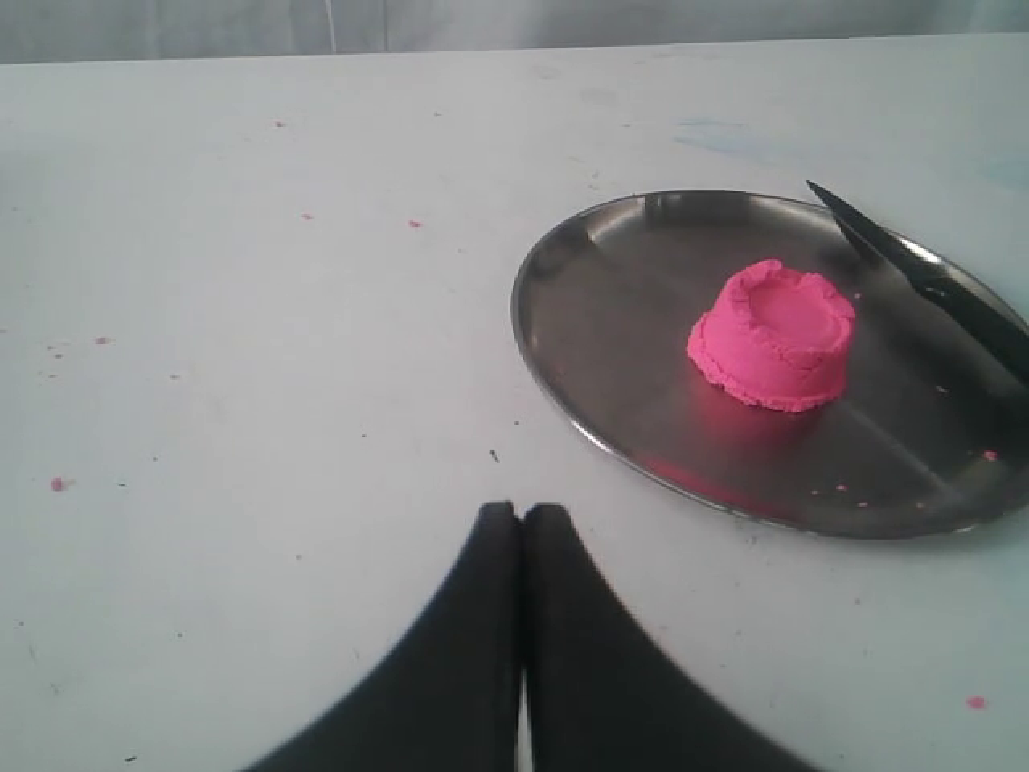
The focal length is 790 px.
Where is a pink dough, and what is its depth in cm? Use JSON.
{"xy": [775, 336], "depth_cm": 34.8}
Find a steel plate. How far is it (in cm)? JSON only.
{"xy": [627, 322], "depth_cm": 40.0}
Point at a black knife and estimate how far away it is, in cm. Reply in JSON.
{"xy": [933, 290], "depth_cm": 41.5}
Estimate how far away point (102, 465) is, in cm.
31.0
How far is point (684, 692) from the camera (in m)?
0.071
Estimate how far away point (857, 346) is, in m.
0.395
